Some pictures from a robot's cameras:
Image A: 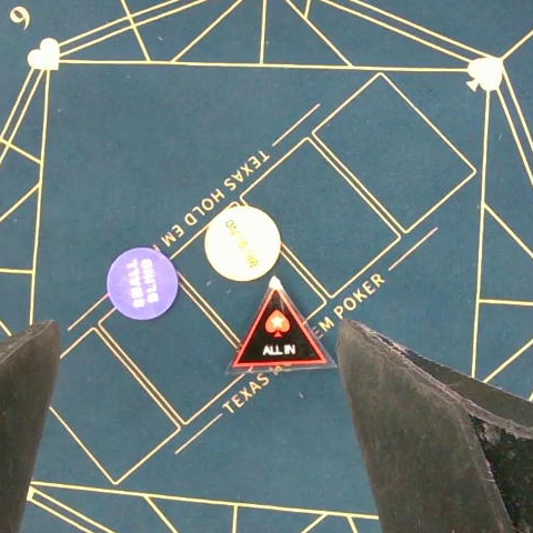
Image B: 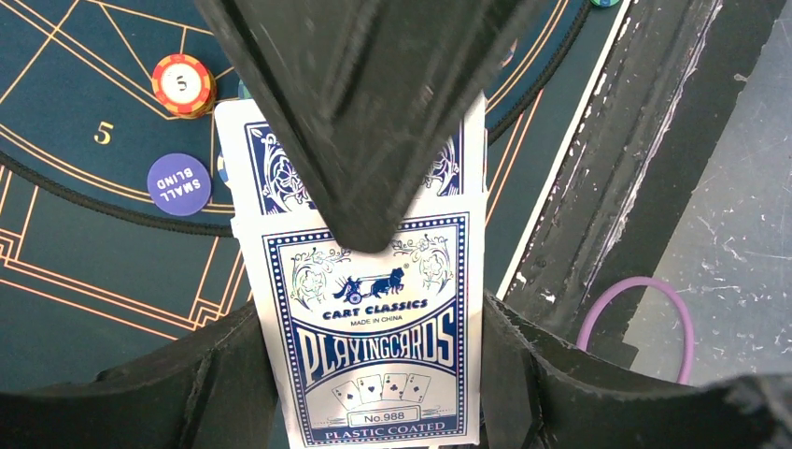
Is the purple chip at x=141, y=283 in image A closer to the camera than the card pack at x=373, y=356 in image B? No.
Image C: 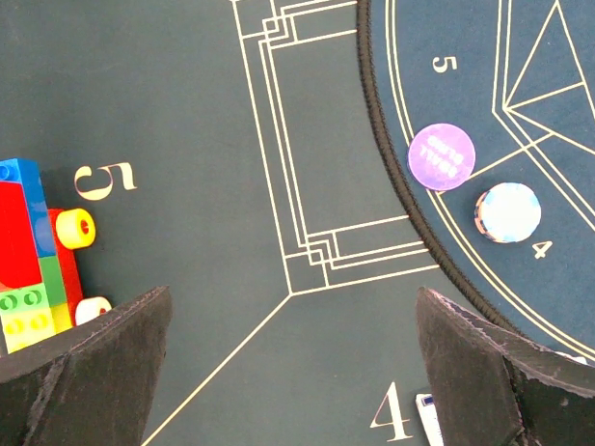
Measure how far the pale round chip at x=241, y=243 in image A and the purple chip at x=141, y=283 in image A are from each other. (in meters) 0.071 metres.
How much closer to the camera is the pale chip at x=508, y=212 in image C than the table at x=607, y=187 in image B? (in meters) 0.053 metres.
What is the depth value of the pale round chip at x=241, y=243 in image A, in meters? 0.312 metres.
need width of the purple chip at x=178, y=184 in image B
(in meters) 0.049 metres.
